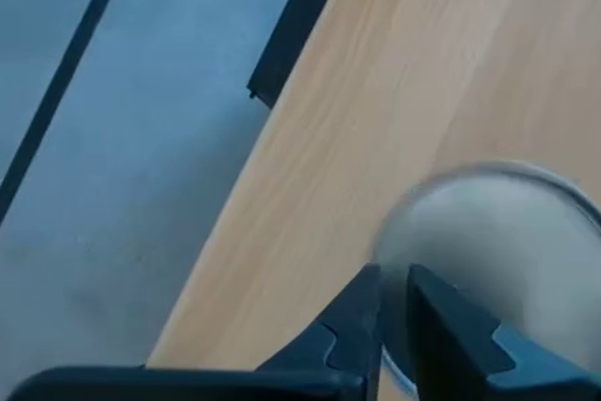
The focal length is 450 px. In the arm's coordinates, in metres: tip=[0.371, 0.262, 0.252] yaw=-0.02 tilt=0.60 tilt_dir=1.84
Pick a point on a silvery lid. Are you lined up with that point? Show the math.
Silvery lid: pixel (505, 264)
Spot straight below the gripper: (417, 296)
Offset right in the image ≈ 0.027 m
Offset up in the image ≈ 0.005 m
Image right, in the arm's axes = (cos(yaw), sin(yaw)) = (cos(-0.02), sin(-0.02)) = (1.000, -0.020)
Image up, in the arm's axes = (-sin(yaw), cos(yaw)) = (0.020, 1.000)
Move = offset right * image right + offset up * image up = 0.027 * (1.000, -0.020) + 0.005 * (0.020, 1.000) = (0.027, 0.004) m
Goal = tip + move = (0.371, 0.262) + (0.027, 0.004) = (0.398, 0.266) m
Length of the move = sqrt(0.027^2 + 0.004^2) = 0.027 m
Lined up (within 0.02 m)? 0.027 >= 0.02, so no
